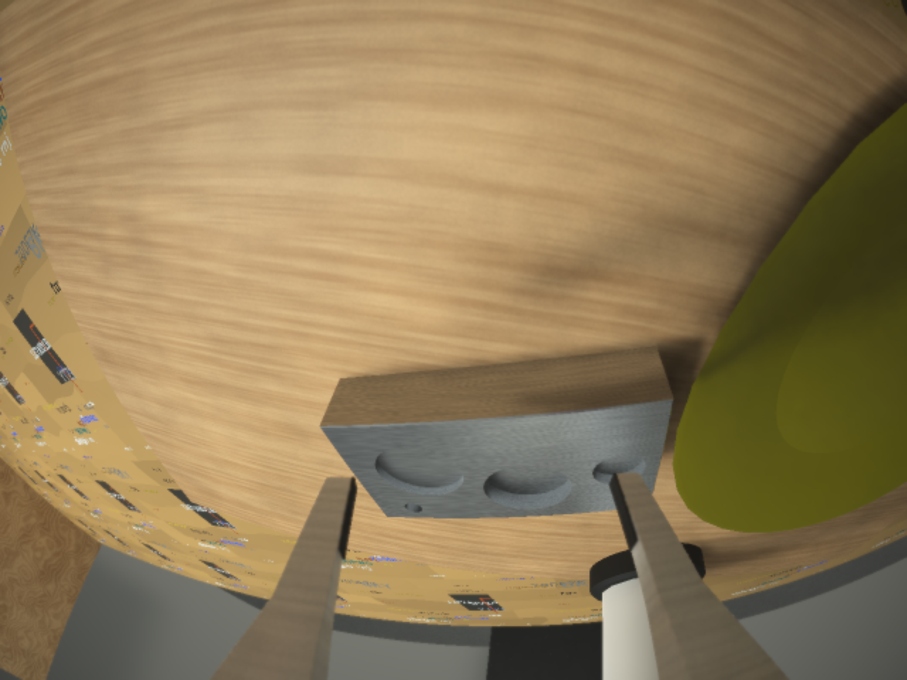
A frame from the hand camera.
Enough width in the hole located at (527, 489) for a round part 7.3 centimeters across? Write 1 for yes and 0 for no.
0
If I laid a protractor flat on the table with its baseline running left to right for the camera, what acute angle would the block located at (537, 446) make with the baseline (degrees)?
14 deg
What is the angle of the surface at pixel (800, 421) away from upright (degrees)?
90 deg
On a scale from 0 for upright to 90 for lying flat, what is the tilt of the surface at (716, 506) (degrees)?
67 deg
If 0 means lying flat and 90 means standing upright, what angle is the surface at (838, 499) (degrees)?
23 deg
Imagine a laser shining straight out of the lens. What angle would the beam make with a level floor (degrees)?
50 deg
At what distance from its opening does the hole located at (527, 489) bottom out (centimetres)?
0.7 centimeters
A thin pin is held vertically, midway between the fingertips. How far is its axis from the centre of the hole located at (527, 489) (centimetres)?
5.8 centimeters
